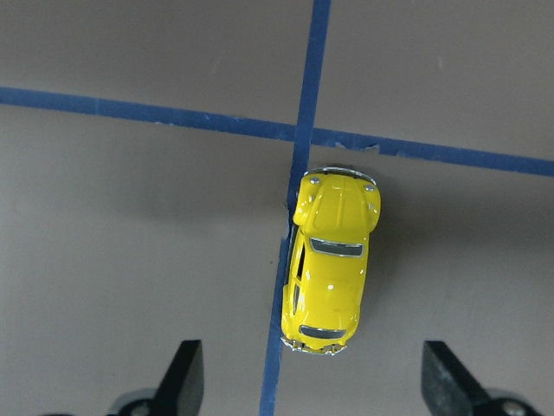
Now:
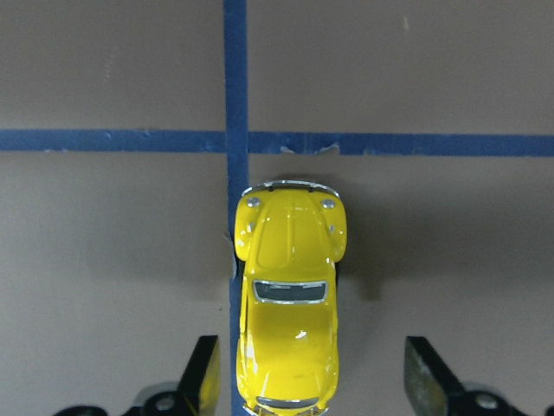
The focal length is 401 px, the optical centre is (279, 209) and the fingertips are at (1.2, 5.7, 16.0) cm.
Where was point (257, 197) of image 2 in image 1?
[317, 177]
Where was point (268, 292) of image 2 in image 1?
[321, 246]
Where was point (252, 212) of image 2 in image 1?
[313, 188]
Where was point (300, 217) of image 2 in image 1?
[348, 196]
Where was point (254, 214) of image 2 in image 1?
[315, 189]
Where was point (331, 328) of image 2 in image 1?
[363, 278]
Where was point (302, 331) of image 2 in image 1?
[343, 277]
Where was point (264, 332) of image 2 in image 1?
[315, 274]
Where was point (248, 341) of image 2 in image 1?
[301, 281]
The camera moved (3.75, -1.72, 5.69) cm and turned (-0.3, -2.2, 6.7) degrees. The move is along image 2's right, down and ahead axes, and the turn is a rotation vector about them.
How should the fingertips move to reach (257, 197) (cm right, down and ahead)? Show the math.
Same point in image 1: (317, 177)
Lens distortion: small
With the camera's turn undone = (317, 177) rotated by (0.3, 2.2, -6.7) degrees = (328, 170)
Parallax in x = 328 - 257 = 71 px
Pixels from centre = 328 - 279 = 49 px
Depth = (focal length · move right - pixels from centre · move ahead) / parallax = (401 · 3.75 - 49 · 5.69) / 71 = (1503.75 - 278.81) / 71 = 1224.94 / 71 = 17.3 cm
Right of the camera = (x - centre x) · depth / focal length = (257 - 279) · 17.3 / 401 = -0.9 cm
Down from the camera = (y - centre y) · depth / focal length = (197 - 209) · 17.3 / 401 = -0.5 cm
Offset = (right, down, depth) - fingertips = (-0.9, -0.5, 17.3) - (1.2, 5.7, 16.0) = (-2.1, -6.2, 1.3) cm
Between the fingers? no
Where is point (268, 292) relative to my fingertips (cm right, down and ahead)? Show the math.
Same point in image 1: (321, 246)
Lens distortion: small
With the camera's turn undone = (321, 246) rotated by (0.3, 2.2, -6.7) degrees = (341, 238)
Parallax in x = 341 - 268 = 73 px
Pixels from centre = 341 - 279 = 62 px
Depth = (focal length · move right - pixels from centre · move ahead) / parallax = (401 · 3.75 - 62 · 5.69) / 73 = (1503.75 - 352.78) / 73 = 1150.97 / 73 = 15.8 cm
Right of the camera = (x - centre x) · depth / focal length = (268 - 279) · 15.8 / 401 = -0.4 cm
Down from the camera = (y - centre y) · depth / focal length = (292 - 209) · 15.8 / 401 = 3.3 cm
Offset = (right, down, depth) - fingertips = (-0.4, 3.3, 15.8) - (1.2, 5.7, 16.0) = (-1.6, -2.4, -0.2) cm
Between the fingers? no
